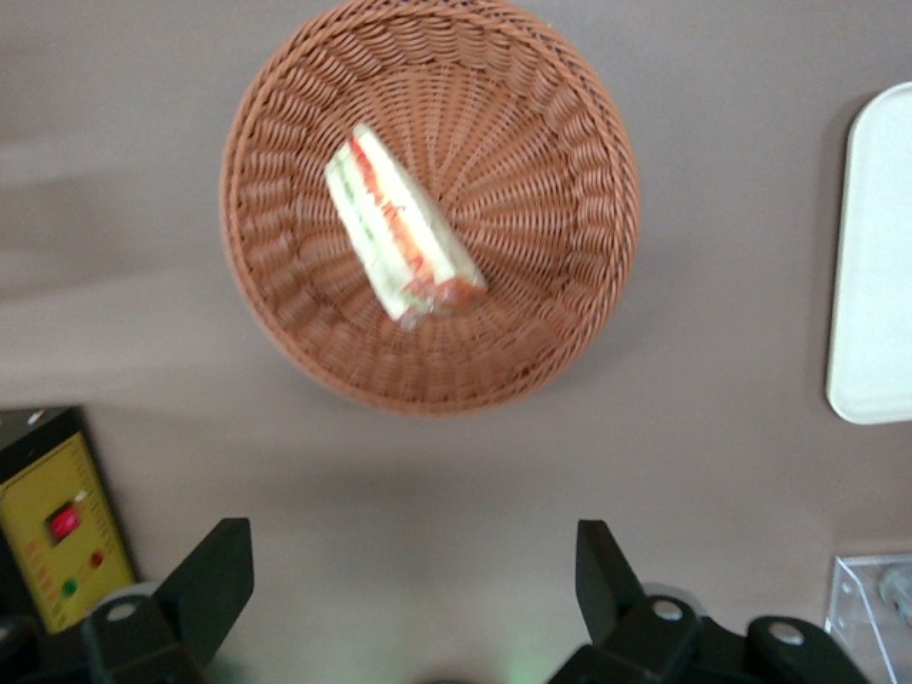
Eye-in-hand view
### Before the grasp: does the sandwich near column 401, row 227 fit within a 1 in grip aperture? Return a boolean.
False

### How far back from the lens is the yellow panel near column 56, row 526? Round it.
About 47 cm.

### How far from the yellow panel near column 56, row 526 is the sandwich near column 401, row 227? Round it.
Straight line: 40 cm.

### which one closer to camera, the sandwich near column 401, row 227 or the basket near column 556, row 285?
The closer one is the sandwich.

